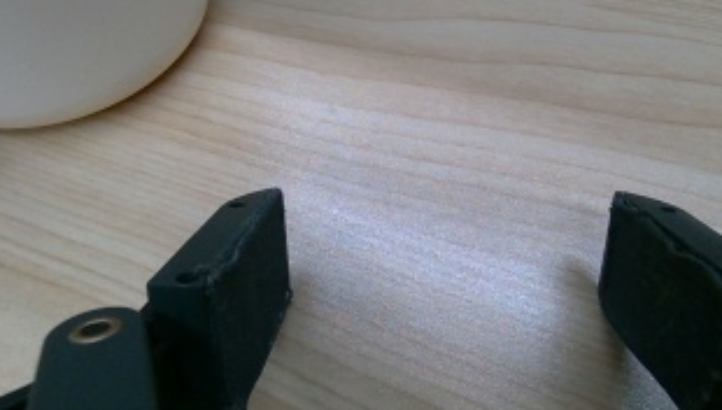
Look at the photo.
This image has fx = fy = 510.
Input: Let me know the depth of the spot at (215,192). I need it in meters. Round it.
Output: 0.12 m, roughly.
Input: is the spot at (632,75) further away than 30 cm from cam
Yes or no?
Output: no
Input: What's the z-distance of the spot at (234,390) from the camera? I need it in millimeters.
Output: Somewhere near 69 mm.
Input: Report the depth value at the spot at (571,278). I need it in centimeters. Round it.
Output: Somewhere near 10 cm.
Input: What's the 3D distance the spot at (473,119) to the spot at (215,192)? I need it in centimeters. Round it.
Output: Approximately 6 cm.
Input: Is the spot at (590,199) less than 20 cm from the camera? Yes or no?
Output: yes
